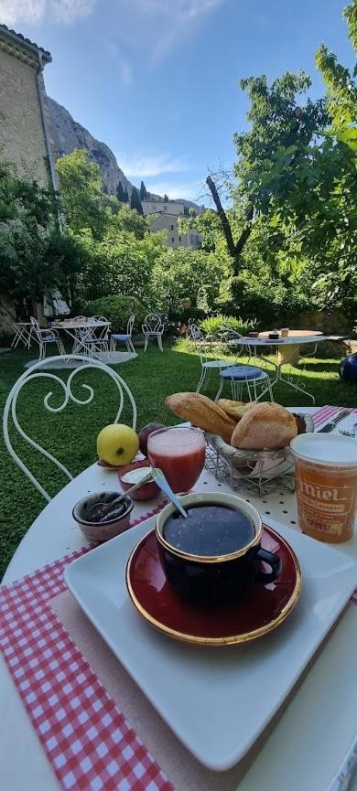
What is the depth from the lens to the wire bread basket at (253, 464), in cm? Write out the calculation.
Opposite edges: (206, 454), (314, 430)
Actual size across the view ≈ 25.8 cm
Apparent size = √((314 - 206)² + (454 - 430)²) = 111 px
Focal length ≈ 350 px
Depth = focal length · actual size / apparent size = 350 · 25.8 / 111 = 81.4 cm
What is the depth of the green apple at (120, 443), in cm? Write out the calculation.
Opposite edges: (117, 423), (117, 467)
Actual size across the view ≈ 12.1 cm
Apparent size = 467 - 423 = 44 px
Depth = focal length · actual size / apparent size = 350 · 12.1 / 44 = 96.2 cm
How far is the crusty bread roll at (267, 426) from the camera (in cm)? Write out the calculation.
Opposite edges: (233, 430), (297, 430)
Actual size across the view ≈ 14.0 cm
Apparent size = 297 - 233 = 64 px
Depth = focal length · actual size / apparent size = 350 · 14.0 / 64 = 76.6 cm
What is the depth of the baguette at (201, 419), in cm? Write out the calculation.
Opposite edges: (167, 397), (232, 434)
Actual size across the view ≈ 19.0 cm
Apparent size = √((232 - 167)² + (434 - 397)²) = 75 px
Depth = focal length · actual size / apparent size = 350 · 19.0 / 75 = 88.7 cm
